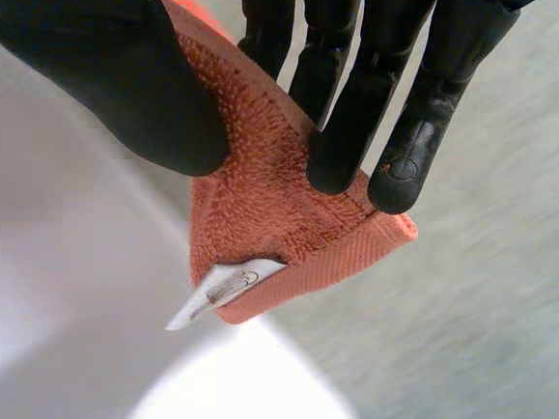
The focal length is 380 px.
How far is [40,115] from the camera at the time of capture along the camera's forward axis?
24.07 inches

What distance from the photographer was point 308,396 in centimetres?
64.2

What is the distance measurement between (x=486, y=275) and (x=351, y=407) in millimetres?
324

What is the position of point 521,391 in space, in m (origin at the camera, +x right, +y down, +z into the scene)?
(0.401, 0.301, 0.633)

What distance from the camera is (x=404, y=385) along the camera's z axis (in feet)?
2.155

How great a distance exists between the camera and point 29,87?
2.130ft

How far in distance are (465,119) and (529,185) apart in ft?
0.475

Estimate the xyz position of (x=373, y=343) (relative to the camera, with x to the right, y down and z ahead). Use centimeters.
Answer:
(16.0, 22.9, 65.6)

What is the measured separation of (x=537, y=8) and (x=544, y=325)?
49.6cm

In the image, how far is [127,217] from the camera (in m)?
0.602

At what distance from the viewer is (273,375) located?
0.605 metres

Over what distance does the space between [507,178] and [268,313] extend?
0.451 m

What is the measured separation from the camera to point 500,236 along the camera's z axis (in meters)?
0.610

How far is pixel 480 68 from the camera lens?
58.3 centimetres

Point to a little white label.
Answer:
(223, 287)
